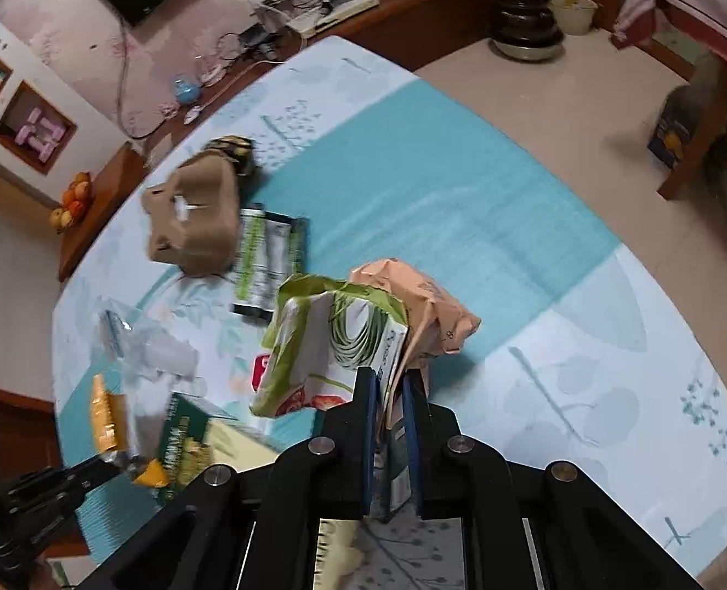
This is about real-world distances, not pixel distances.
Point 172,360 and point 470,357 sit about 23.2 centimetres from each other.
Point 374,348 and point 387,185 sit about 16.4 centimetres from each other.
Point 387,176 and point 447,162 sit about 4.7 centimetres from each other.
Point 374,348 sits 12.2 centimetres from the camera.
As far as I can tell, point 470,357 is 18.7 centimetres from the camera.
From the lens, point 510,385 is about 17.4 centimetres away.
